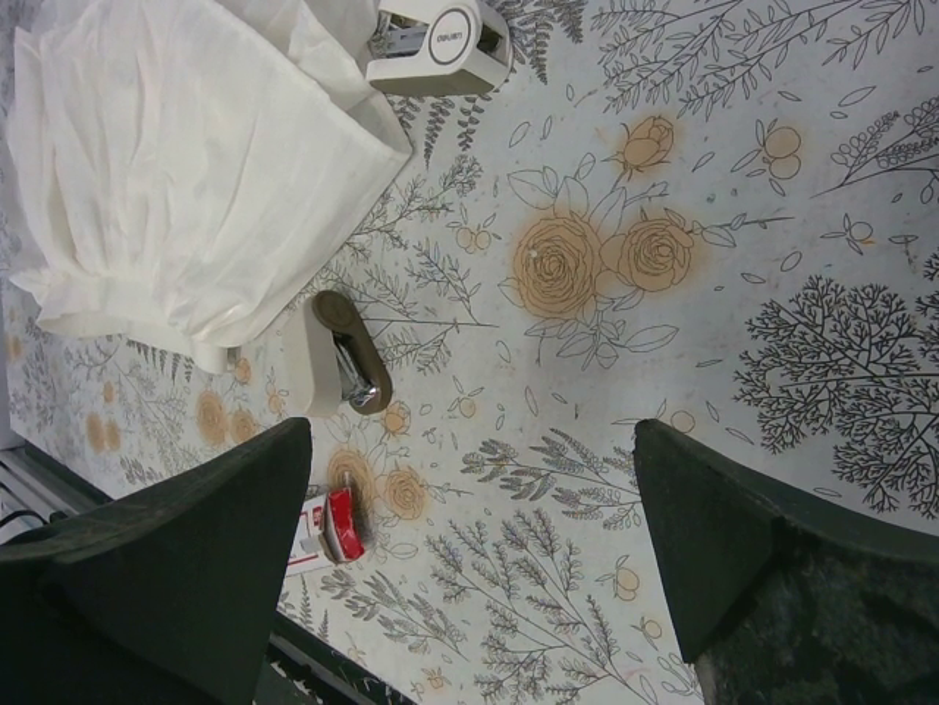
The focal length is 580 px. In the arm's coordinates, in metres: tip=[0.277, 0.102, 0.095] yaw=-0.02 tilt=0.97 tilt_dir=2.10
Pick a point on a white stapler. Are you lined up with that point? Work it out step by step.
White stapler: at (445, 47)
Going straight down, the gripper lands at: (615, 389)
Gap right in the image ≈ -0.060 m
Gap up in the image ≈ 0.132 m
Image right, in the arm's axes = (cos(yaw), sin(yaw)) = (cos(-0.02), sin(-0.02)) = (1.000, -0.020)
Image up, in the arm's axes = (-sin(yaw), cos(yaw)) = (0.020, 1.000)
Move = gap right × image right + gap up × image up = -0.060 × (1.000, -0.020) + 0.132 × (0.020, 1.000) = (-0.057, 0.133) m
Target = tip + move = (0.277, 0.102) + (-0.057, 0.133) = (0.220, 0.235) m
Length of the move = √((-0.057)² + 0.133²) = 0.145 m
Lined up (within 0.02 m)? 0.145 ≥ 0.02, so no
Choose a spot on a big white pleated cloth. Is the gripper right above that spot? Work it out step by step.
Big white pleated cloth: at (203, 146)
Going straight down, the gripper lands at: (615, 389)
Gap right in the image ≈ -0.216 m
Gap up in the image ≈ 0.117 m
Image right, in the arm's axes = (cos(yaw), sin(yaw)) = (cos(-0.02), sin(-0.02)) = (1.000, -0.020)
Image up, in the arm's axes = (-sin(yaw), cos(yaw)) = (0.020, 1.000)
Move = gap right × image right + gap up × image up = -0.216 × (1.000, -0.020) + 0.117 × (0.020, 1.000) = (-0.214, 0.121) m
Target = tip + move = (0.277, 0.102) + (-0.214, 0.121) = (0.063, 0.223) m
Length of the move = √((-0.214)² + 0.121²) = 0.246 m
Lined up (within 0.02 m)? 0.246 ≥ 0.02, so no
